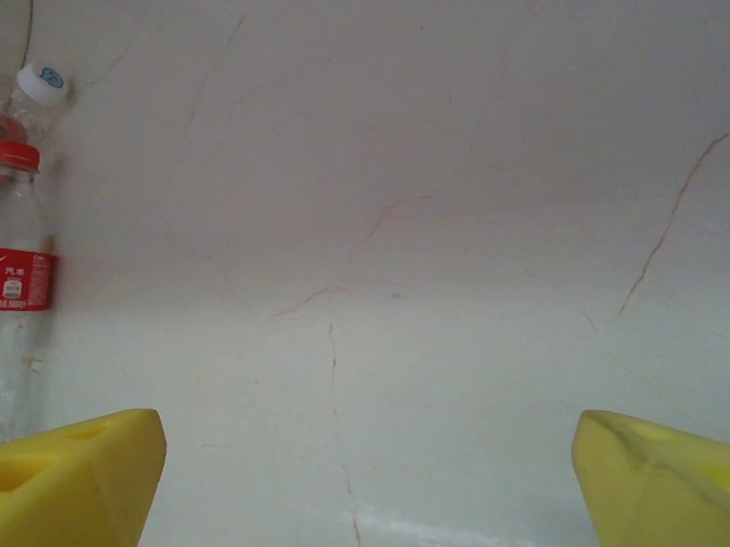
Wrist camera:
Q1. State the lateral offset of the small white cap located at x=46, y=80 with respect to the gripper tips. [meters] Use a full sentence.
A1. The sideways correction needed to align the end effector with the small white cap located at x=46, y=80 is 0.254 metres to the left.

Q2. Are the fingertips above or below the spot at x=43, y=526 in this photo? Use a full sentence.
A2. The fingertips appear above the spot at x=43, y=526 in the photo.

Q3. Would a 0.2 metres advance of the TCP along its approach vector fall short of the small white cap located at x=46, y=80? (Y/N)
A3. Y

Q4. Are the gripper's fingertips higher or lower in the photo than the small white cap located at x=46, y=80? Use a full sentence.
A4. In the photo, the gripper's fingertips appear lower than the small white cap located at x=46, y=80.

